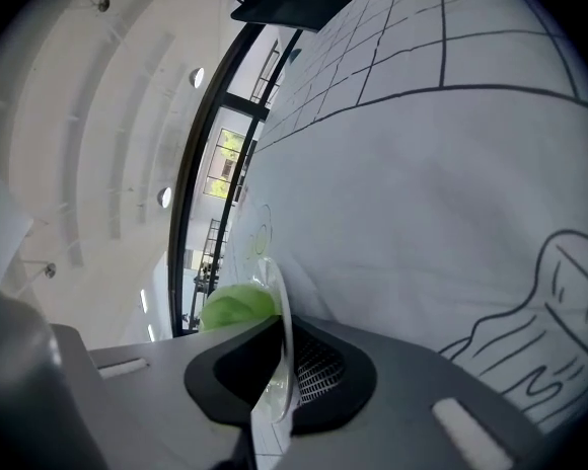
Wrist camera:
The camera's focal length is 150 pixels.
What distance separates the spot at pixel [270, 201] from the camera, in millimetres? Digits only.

242

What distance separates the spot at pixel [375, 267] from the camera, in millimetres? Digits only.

73

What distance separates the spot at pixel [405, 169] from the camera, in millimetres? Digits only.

67

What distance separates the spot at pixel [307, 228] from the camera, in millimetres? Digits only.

135

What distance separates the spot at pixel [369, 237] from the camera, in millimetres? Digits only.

80

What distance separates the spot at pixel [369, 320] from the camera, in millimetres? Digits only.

68

